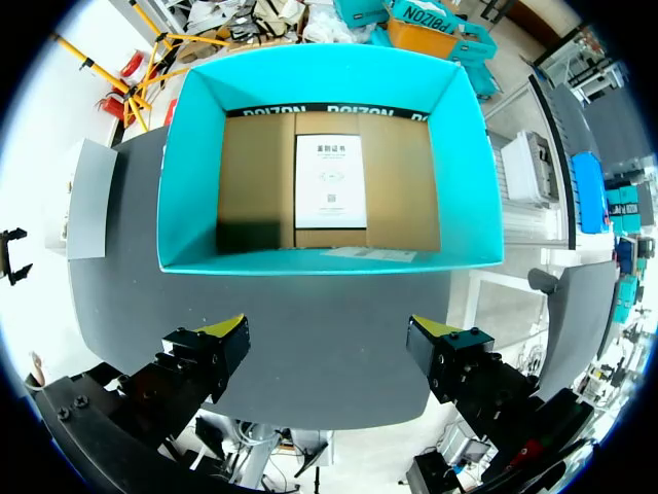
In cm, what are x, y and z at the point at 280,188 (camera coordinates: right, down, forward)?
(-8.4, -9.1, 34.3)

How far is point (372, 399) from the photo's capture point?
0.357 m

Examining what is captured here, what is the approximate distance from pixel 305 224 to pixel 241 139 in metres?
0.201

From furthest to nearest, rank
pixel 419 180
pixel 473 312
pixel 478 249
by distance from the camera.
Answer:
pixel 473 312, pixel 419 180, pixel 478 249

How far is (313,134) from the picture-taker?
13.46 inches

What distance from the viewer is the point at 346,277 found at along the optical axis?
351 millimetres

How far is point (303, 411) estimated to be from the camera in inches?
13.92

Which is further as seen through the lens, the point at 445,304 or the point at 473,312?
the point at 473,312

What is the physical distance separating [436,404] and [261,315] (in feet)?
5.163

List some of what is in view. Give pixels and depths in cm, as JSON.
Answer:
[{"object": "teal shoebox", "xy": [186, 176], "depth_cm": 23.8}, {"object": "white sheet", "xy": [330, 180], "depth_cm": 34.4}]

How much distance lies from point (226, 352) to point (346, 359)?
0.323m

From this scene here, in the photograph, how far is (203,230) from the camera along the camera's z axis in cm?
29.1

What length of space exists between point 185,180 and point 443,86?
405 mm

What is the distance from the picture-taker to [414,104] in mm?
296

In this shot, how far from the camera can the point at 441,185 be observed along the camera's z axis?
0.327 metres

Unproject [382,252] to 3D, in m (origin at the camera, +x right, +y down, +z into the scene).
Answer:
(0.073, 0.011, 0.301)

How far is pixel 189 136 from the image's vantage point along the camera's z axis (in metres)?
0.229

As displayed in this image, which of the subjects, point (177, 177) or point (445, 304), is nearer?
point (177, 177)
